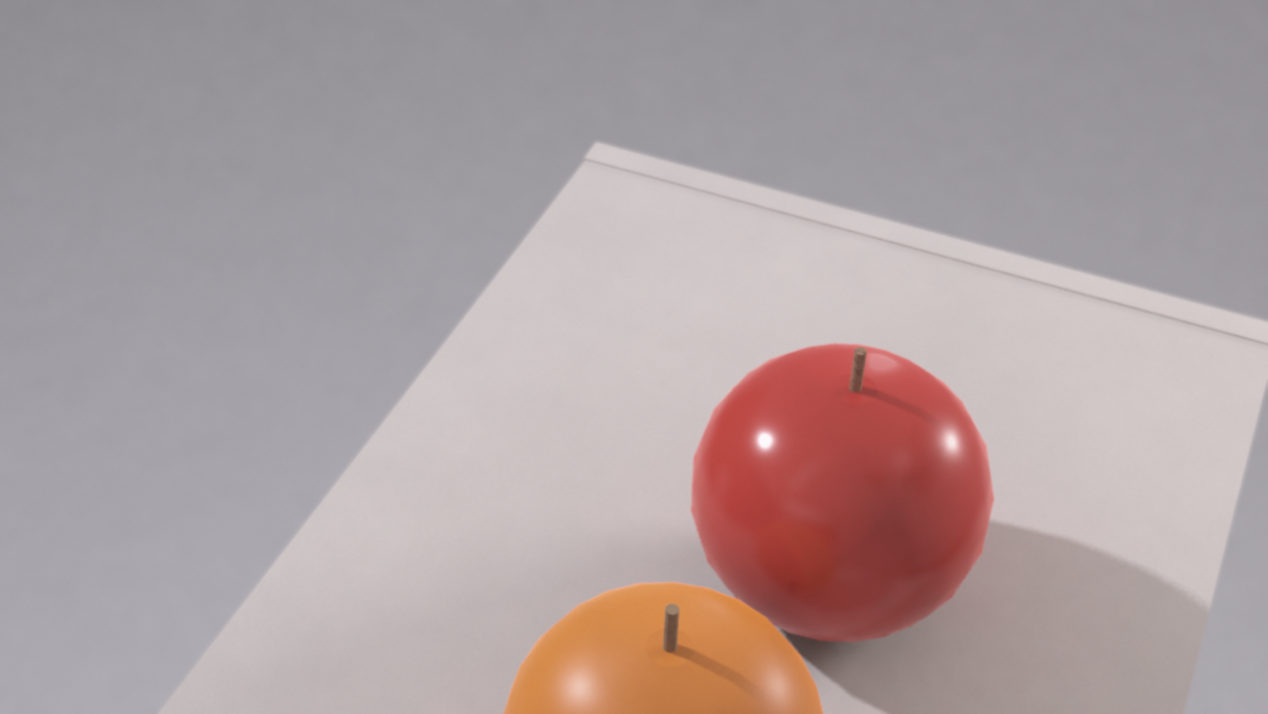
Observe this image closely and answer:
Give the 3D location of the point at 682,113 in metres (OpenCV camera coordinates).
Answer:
(0.068, -0.343, 2.657)

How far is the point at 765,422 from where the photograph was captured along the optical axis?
1.245 ft

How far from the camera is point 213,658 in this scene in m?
0.399

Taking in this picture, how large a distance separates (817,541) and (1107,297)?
16.4 cm

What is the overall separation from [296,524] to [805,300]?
5.288ft

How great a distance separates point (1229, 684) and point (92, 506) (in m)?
1.214

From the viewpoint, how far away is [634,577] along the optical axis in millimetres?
419

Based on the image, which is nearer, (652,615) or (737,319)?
(652,615)

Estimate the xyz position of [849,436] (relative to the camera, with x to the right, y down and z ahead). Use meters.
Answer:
(0.043, 0.016, 0.373)

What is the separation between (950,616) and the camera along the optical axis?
41.4 cm

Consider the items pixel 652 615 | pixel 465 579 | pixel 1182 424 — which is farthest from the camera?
pixel 1182 424

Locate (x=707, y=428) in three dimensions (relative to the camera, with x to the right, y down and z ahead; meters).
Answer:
(0.015, 0.015, 0.395)

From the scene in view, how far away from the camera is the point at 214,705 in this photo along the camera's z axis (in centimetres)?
39.0

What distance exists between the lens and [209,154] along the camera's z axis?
2.550 metres

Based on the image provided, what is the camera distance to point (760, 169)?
2.561 metres

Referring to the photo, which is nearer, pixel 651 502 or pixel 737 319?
pixel 651 502

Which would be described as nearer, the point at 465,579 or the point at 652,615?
the point at 652,615

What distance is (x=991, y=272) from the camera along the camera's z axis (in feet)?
1.659

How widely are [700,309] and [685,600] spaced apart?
0.518 feet

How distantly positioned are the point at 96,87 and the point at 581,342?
2.338 meters

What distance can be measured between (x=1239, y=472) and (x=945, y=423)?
0.355 ft

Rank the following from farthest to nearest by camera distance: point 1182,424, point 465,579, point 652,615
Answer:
point 1182,424
point 465,579
point 652,615

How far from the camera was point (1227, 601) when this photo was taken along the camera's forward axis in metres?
1.995
